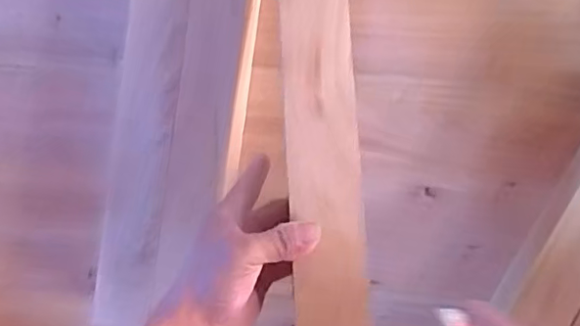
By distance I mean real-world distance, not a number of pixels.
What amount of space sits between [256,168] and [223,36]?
0.150 meters

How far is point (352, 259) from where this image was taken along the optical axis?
1.432 ft

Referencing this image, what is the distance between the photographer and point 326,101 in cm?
45.9

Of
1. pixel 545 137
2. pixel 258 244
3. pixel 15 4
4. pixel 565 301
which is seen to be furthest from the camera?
pixel 15 4

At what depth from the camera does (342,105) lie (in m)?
0.459

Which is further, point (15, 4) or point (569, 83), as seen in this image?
point (15, 4)

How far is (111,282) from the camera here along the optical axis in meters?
0.583

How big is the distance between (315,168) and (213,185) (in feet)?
0.493

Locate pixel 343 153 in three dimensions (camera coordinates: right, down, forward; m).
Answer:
(0.045, -0.009, 0.453)

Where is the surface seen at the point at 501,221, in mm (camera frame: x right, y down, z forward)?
(228, 62, 594)

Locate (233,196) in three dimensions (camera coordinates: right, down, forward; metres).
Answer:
(-0.046, 0.027, 0.473)

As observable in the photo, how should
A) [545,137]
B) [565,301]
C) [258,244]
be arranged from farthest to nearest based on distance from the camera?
[545,137] → [565,301] → [258,244]

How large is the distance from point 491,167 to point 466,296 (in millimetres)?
140

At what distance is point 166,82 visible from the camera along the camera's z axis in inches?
22.30

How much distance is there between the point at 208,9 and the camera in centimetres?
55.7

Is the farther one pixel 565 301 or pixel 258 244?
pixel 565 301

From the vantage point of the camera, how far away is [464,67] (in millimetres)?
592

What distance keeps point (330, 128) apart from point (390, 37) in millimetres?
191

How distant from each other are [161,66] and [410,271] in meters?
0.340

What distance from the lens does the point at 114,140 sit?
0.581 metres

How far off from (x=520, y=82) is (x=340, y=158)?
25.7 centimetres

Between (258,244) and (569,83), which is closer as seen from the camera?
(258,244)

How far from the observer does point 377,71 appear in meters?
0.598
